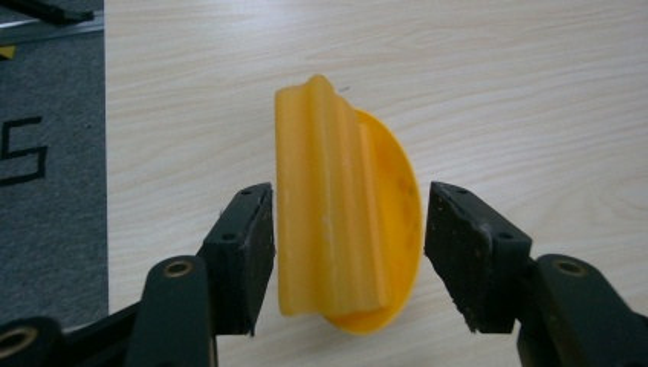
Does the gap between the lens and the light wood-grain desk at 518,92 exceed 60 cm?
No.
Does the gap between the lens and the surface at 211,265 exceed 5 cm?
Yes.
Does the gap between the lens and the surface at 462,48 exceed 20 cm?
Yes.
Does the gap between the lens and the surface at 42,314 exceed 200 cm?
No.
